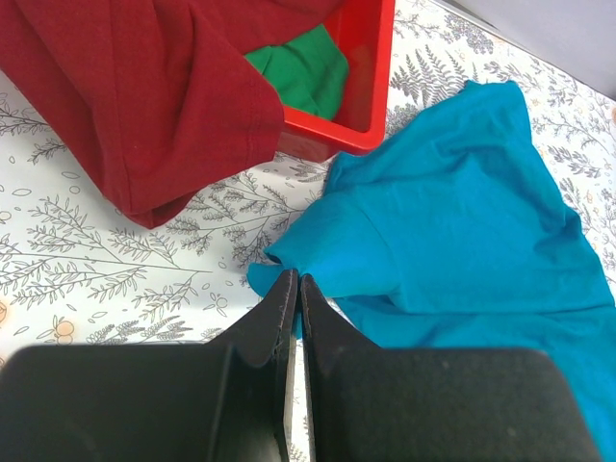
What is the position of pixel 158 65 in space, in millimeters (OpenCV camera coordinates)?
(-79, -94, 208)

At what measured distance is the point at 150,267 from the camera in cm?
27.8

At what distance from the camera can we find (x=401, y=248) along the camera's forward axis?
1.180 ft

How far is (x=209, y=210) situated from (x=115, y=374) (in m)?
0.280

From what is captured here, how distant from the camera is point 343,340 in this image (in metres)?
0.081

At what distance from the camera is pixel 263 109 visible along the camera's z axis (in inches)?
9.56

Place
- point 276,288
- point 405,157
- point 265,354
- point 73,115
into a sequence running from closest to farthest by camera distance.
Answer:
point 265,354, point 276,288, point 73,115, point 405,157

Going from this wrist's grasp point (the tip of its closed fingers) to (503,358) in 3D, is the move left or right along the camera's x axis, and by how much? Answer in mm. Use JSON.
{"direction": "right", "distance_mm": 19}

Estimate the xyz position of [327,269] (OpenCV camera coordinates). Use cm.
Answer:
(1.9, 2.4, 25.9)

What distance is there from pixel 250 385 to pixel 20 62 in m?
0.240

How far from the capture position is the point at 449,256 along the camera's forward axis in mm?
381

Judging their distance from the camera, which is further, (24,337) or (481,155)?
(481,155)

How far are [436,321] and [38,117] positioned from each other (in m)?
0.374

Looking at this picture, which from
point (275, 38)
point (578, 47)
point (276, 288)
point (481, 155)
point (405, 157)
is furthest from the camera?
point (578, 47)

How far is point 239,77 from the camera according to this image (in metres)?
0.229

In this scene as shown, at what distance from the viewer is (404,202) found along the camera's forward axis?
37.6cm

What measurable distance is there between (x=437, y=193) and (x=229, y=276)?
0.764ft

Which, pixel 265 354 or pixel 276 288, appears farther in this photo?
pixel 276 288

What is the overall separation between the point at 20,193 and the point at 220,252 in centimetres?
14.3

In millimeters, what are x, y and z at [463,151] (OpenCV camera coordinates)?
(183, -93, 422)

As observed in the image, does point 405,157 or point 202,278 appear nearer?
point 202,278

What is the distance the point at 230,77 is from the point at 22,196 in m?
0.167

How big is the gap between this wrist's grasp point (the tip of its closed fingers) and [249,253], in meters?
0.164

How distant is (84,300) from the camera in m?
0.258

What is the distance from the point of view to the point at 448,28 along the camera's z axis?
46.1cm

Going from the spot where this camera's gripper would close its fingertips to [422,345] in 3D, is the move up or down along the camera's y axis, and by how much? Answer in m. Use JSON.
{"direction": "down", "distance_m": 0.085}

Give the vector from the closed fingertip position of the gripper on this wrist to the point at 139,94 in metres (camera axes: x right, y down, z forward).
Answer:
(-0.088, -0.095, 0.058)
